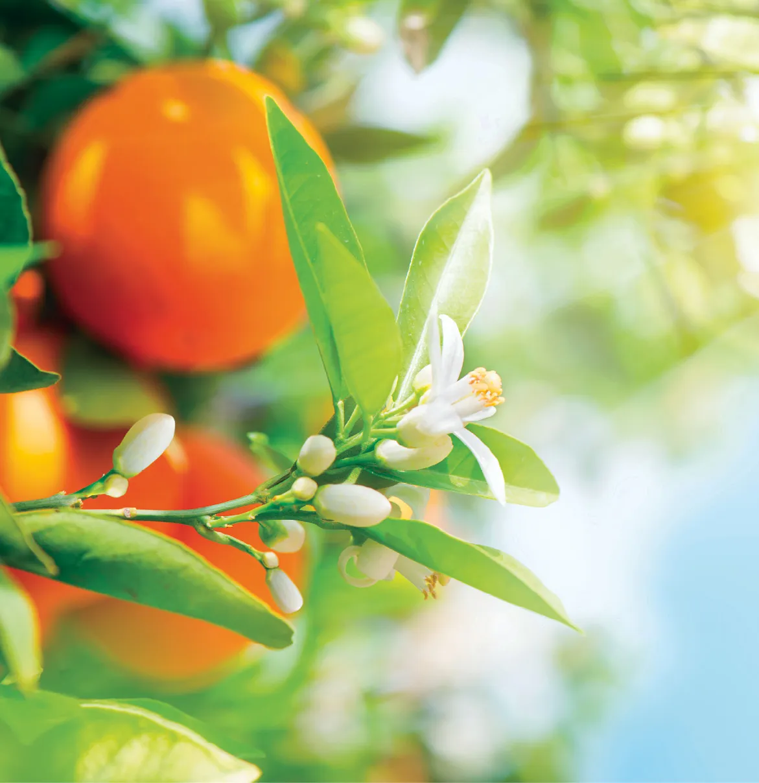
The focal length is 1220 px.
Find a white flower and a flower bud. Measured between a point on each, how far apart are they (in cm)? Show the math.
White flower: pixel (454, 401), depth ≈ 24.4 cm
Flower bud: pixel (352, 504), depth ≈ 23.0 cm
Gap in the image plane ≈ 2.8 cm
Depth gap = 24.4 - 23.0 = 1.4 cm
Distance = √(gap in the image plane² + depth gap²) = √(2.8² + 1.4²) = 3.1 cm
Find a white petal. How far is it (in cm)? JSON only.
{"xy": [434, 349], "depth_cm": 23.1}
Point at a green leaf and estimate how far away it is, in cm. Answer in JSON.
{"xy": [303, 222], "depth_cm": 23.9}
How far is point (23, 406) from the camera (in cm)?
32.7
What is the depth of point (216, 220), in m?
0.352
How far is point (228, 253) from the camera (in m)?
0.355
